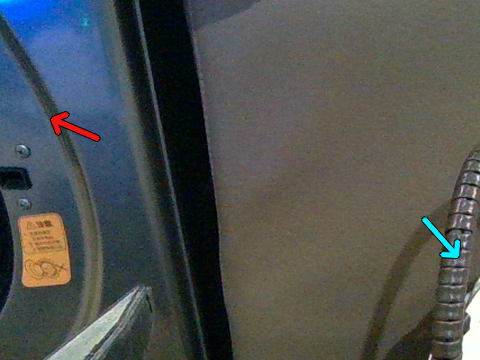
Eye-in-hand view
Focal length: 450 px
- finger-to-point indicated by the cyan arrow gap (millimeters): 96
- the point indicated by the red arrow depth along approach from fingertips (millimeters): 171
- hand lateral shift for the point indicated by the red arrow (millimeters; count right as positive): -146
